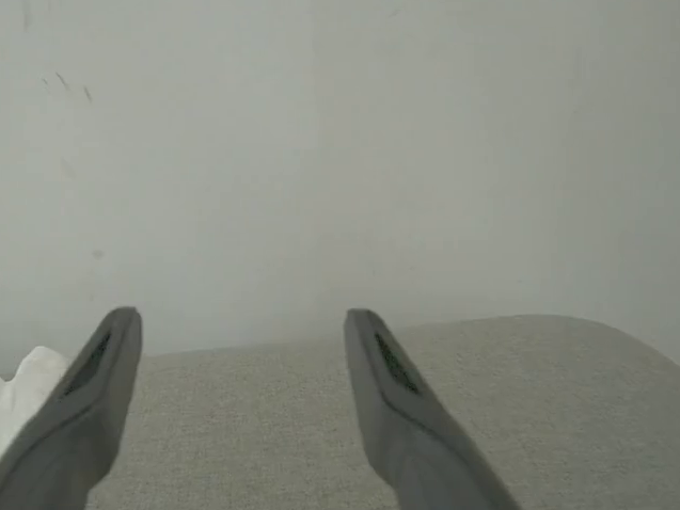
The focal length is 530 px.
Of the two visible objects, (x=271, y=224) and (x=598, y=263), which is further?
(x=598, y=263)

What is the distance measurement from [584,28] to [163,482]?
48.8 centimetres

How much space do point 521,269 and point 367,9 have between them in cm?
30.6

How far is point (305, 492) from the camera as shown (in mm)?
272

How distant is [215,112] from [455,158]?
0.227 m

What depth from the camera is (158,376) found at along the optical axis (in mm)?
371

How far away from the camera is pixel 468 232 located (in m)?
0.554

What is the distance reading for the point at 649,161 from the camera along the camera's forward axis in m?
0.557

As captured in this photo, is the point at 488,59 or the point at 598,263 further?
the point at 598,263

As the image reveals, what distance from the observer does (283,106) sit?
1.522ft

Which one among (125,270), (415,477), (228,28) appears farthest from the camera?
(125,270)

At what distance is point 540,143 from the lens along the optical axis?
527 millimetres

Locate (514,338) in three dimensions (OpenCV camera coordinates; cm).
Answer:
(12.9, 6.4, 42.7)

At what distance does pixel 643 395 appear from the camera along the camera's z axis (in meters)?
0.367

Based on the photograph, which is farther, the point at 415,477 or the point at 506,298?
the point at 506,298

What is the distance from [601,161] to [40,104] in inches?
20.51

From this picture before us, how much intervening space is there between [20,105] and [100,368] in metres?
0.431

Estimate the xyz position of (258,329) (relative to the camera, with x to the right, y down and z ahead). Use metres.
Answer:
(-0.088, 0.080, 0.559)

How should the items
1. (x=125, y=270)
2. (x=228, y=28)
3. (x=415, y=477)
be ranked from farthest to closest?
(x=125, y=270)
(x=228, y=28)
(x=415, y=477)

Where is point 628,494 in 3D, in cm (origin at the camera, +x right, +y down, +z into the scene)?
(14.1, 11.9, 28.5)

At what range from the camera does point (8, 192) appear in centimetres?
44.3

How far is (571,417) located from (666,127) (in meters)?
0.341

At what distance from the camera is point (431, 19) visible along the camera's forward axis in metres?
0.458
